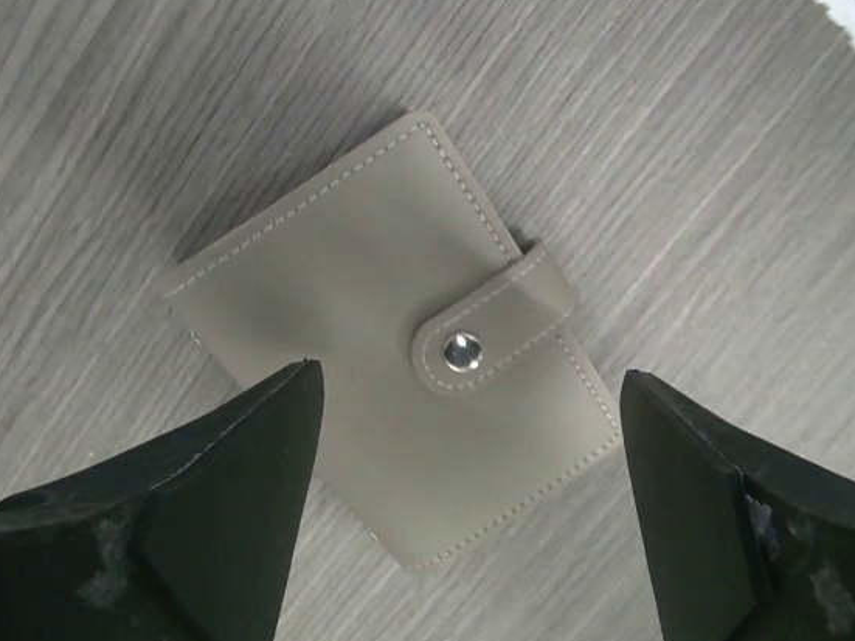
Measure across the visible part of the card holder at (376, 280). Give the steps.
Physical size ≈ 10.4 cm
Edges: (299, 188), (515, 512)
Apparent size = √((515 − 299)² + (512 − 188)²) = 389 px
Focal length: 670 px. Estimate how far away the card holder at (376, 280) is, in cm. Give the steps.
Distance = focal length × physical size / apparent size = 670 × 10.4 / 389 = 17.9 cm
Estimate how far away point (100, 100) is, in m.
0.16
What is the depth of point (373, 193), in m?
0.16
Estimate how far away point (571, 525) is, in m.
0.22
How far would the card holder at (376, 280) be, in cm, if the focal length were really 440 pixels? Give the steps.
Distance = focal length × physical size / apparent size = 440 × 10.4 / 389 = 11.8 cm
